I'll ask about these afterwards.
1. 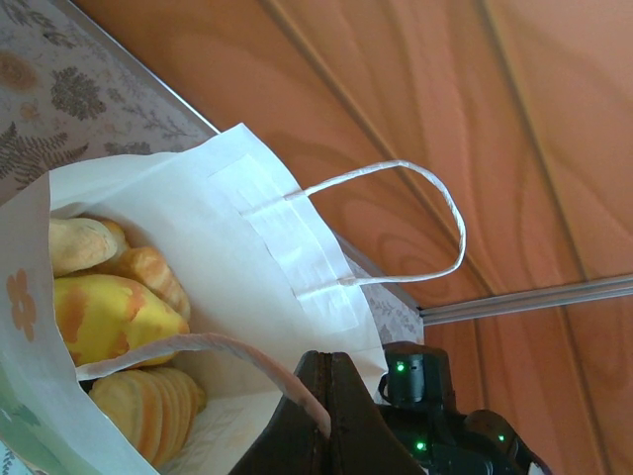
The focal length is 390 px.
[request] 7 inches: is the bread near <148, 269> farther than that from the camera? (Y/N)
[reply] Y.
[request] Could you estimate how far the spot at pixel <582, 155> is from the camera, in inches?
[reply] 23.3
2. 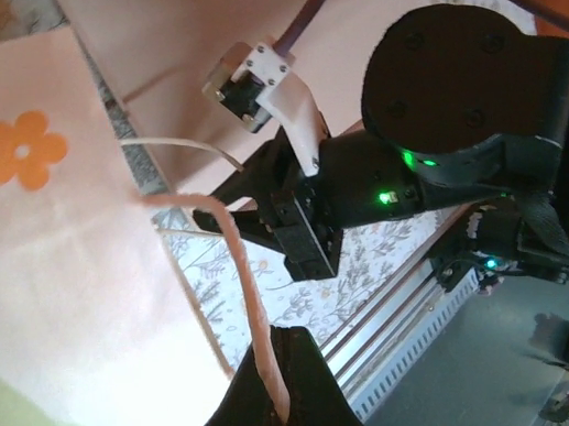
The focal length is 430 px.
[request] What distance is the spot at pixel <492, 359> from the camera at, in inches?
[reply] 26.6
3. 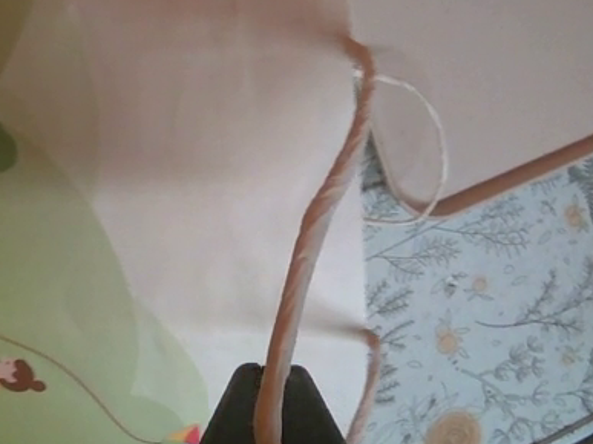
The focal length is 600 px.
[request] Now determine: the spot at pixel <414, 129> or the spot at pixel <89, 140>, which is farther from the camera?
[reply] spot at pixel <414, 129>
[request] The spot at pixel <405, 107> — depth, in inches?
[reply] 13.6
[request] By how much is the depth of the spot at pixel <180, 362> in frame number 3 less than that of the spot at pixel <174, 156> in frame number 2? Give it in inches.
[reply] 7.3
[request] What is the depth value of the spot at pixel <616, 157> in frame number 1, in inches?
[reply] 23.2
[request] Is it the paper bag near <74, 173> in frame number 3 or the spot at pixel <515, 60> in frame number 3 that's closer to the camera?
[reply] paper bag near <74, 173> in frame number 3
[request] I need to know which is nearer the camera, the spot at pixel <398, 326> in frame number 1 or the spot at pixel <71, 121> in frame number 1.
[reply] spot at pixel <71, 121> in frame number 1
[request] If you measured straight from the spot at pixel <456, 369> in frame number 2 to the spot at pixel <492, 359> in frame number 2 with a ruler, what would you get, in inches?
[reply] 3.8
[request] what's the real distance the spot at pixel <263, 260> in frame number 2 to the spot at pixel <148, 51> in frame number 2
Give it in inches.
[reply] 8.1
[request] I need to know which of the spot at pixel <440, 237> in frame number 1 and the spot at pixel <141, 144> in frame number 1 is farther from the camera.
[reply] spot at pixel <440, 237> in frame number 1
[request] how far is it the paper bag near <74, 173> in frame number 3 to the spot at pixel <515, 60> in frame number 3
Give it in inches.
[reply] 11.9
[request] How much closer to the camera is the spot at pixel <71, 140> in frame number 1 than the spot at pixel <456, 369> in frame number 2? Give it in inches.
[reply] 8.6
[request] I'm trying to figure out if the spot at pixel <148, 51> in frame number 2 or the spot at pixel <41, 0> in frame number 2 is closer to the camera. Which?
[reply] spot at pixel <41, 0> in frame number 2
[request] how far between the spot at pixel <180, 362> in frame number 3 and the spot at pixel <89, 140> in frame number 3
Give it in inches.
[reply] 2.4
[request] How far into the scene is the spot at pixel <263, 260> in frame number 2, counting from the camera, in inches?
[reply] 15.9
